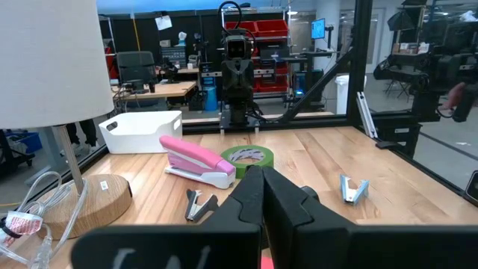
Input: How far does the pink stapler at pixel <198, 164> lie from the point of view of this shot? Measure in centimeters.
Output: 47.3 cm.
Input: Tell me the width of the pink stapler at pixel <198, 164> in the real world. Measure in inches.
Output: 2.6 in.
